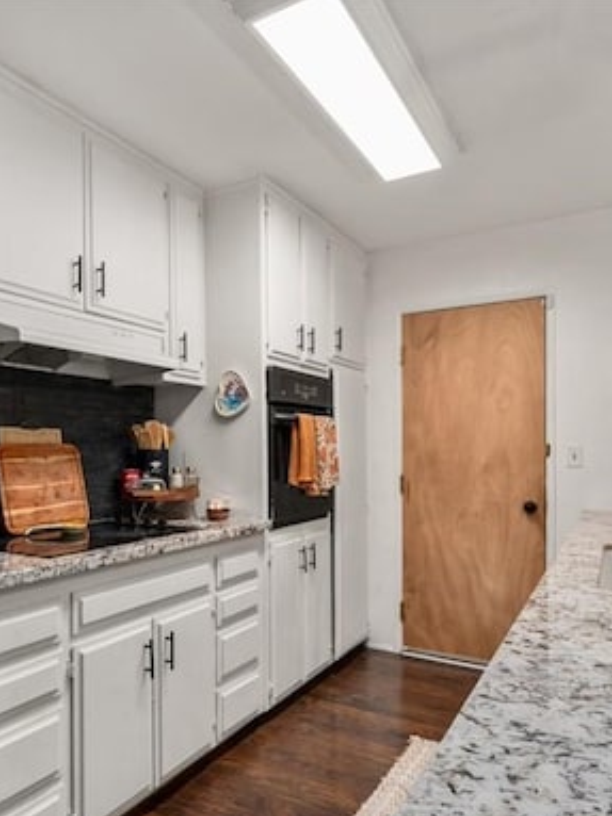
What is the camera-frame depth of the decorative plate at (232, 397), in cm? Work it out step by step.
Edge pixels: (232, 369), (232, 419)
Physical size across the line of sight ≈ 22.0 cm
Apparent size = 419 - 369 = 50 px
Focal length ≈ 610 px
Depth = focal length × physical size / apparent size = 610 × 22.0 / 50 = 268.4 cm
